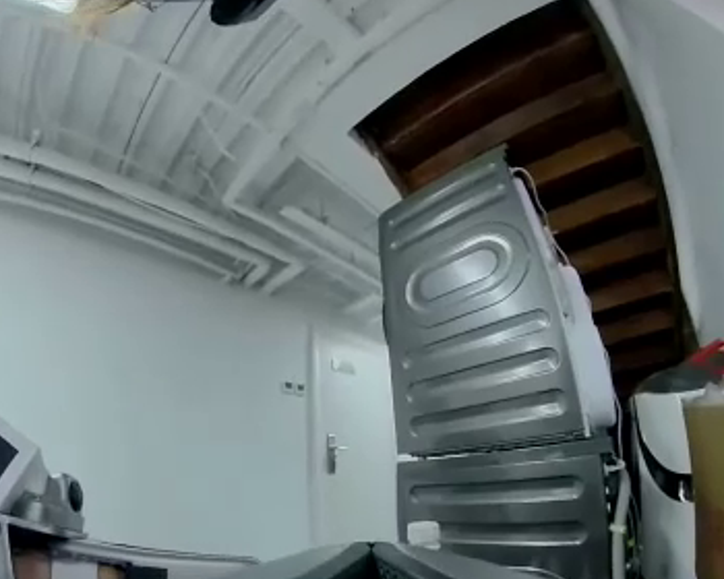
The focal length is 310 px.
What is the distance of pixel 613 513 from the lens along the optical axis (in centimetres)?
38.8

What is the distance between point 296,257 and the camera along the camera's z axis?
2.241 metres

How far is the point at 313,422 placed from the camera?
2269mm

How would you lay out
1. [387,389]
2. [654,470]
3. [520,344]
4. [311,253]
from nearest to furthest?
[520,344]
[654,470]
[311,253]
[387,389]

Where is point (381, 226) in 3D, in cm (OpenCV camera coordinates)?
(6.7, -22.1, 112.3)

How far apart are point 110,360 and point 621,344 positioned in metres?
3.178

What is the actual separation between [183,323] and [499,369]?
1951mm

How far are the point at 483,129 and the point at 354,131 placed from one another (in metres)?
0.642

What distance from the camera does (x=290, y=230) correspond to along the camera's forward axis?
6.628 feet

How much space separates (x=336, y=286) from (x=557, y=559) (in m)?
2.650

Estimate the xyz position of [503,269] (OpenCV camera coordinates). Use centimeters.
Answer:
(34.6, -6.0, 75.0)

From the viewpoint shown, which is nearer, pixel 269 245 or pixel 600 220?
pixel 600 220

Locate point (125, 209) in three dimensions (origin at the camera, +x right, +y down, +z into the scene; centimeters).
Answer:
(-133.9, -53.0, 163.6)

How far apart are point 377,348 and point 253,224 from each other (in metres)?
1.758

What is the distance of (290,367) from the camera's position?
2374 mm

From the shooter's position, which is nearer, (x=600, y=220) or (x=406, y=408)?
(x=406, y=408)

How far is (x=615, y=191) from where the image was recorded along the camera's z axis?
1.403 m

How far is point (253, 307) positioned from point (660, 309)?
9.274ft

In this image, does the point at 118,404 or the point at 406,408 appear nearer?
the point at 406,408

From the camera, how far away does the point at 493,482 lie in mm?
551

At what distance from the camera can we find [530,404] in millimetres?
575

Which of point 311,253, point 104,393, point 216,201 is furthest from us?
point 311,253

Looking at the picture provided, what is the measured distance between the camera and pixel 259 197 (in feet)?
6.408
